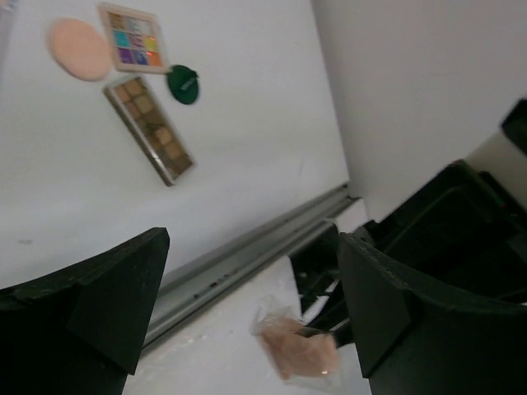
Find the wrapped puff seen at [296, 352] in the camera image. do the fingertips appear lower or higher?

The fingertips are higher in the camera image.

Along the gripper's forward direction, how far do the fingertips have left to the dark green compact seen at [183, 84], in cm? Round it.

About 30 centimetres along the axis.

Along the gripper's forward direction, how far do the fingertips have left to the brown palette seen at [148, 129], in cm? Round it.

About 22 centimetres along the axis.

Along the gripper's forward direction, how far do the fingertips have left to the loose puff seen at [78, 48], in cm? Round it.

About 24 centimetres along the axis.

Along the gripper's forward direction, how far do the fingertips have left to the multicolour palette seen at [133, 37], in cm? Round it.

About 30 centimetres along the axis.

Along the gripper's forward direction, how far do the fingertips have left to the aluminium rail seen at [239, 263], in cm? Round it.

About 15 centimetres along the axis.

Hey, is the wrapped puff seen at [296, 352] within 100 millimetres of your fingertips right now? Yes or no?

yes

